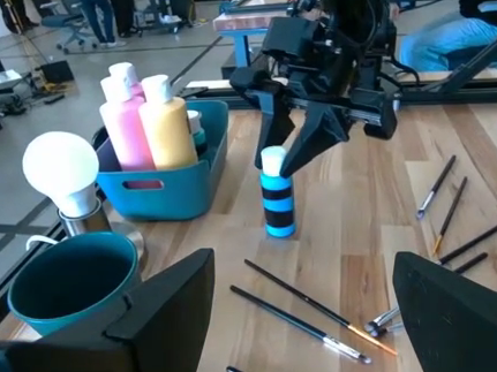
Suppose wrapping paper unrolled sideways across the frame reached the white cap seen at (273,153) first and the yellow bottle seen at (163,112) second. Which edge, left or right, did it start at?
Options: left | right
right
A gripper heading camera-right to come level with the yellow bottle seen at (163,112) halts here. Which error is this, stopped short or overshot?
Options: stopped short | overshot
overshot
Turned upside down by a half turn, would the image show the blue bin seen at (173,202) in its right half?
Options: no | yes
yes
If you pull the blue bin seen at (173,202) toward the centre of the photo, on which side of it are you, left or right?
Options: left | right
right
